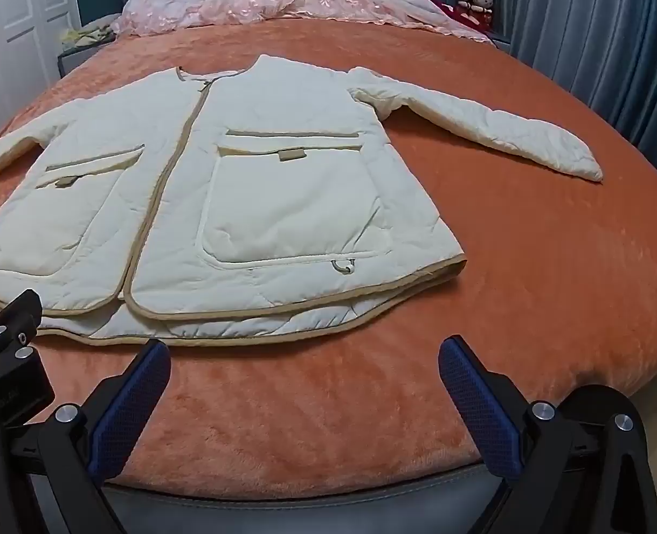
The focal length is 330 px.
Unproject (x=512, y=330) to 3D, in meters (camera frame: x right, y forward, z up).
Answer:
(0.144, 0.229, -0.050)

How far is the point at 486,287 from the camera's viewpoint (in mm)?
255

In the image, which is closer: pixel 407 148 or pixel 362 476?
pixel 362 476

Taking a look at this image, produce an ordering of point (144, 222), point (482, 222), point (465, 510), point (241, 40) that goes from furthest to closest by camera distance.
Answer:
point (241, 40)
point (482, 222)
point (144, 222)
point (465, 510)

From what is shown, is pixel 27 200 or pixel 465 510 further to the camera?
pixel 27 200

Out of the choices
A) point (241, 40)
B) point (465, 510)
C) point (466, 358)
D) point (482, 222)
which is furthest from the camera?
point (241, 40)

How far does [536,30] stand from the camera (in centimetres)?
120.3

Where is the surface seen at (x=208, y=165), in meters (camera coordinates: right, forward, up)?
(-0.121, 0.313, 0.103)

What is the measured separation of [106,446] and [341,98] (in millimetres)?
454

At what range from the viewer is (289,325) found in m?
0.21

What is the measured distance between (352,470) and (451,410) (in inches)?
2.87

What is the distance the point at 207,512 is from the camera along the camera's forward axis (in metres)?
0.15

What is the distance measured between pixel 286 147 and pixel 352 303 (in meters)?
0.18

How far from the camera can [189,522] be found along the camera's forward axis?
0.15m

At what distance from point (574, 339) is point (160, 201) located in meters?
0.39

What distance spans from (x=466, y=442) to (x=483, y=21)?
2.27 metres

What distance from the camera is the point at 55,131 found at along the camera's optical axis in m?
0.35

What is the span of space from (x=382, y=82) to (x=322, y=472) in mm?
535

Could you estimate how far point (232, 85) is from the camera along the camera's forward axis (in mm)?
470

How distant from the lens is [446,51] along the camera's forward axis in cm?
86.9

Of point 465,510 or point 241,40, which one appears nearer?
point 465,510

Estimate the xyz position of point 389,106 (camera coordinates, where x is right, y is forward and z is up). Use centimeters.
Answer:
(8.4, 40.3, 21.0)

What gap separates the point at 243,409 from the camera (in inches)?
7.30
